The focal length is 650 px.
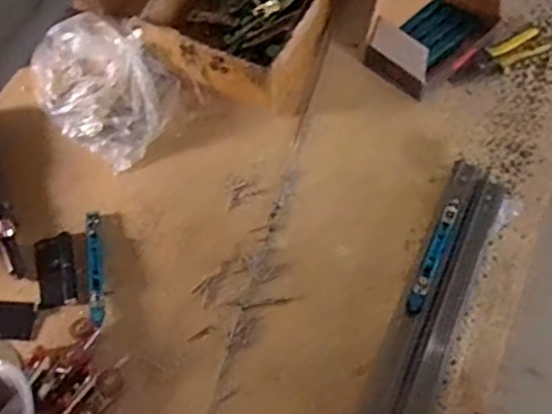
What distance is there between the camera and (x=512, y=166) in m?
0.909

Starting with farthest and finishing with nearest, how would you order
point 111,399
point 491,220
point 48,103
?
1. point 48,103
2. point 491,220
3. point 111,399

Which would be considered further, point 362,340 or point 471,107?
point 471,107

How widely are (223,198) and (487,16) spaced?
0.491m

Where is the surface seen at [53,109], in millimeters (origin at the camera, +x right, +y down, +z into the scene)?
(-324, -142, 947)

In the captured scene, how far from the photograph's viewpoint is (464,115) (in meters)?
0.955

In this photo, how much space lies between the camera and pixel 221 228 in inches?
34.21

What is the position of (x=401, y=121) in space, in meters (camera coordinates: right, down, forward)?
(0.180, -0.123, 0.952)

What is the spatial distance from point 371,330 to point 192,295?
23.0 centimetres

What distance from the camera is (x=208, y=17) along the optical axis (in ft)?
3.335

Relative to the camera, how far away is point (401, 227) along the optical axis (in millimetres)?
873

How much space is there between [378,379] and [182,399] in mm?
231

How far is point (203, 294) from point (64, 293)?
0.596ft

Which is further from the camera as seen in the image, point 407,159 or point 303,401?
point 407,159

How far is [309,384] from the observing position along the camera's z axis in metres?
0.775

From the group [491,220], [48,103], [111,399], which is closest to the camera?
[111,399]

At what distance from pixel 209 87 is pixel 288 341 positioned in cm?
39.7

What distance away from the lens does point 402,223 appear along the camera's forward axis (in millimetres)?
876

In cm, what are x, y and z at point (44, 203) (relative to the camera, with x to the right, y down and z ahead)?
(-31.7, -0.5, 88.6)

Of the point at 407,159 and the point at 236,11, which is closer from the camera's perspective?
the point at 407,159

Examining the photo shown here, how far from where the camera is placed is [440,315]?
2.575 ft

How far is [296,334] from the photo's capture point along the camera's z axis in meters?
0.796

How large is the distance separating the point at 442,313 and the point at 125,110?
50.3 centimetres
